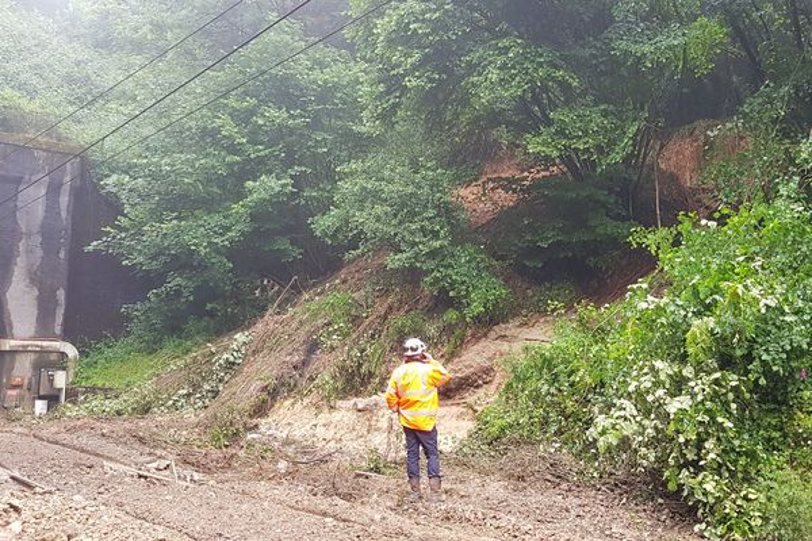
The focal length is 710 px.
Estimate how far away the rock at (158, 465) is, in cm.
917.2
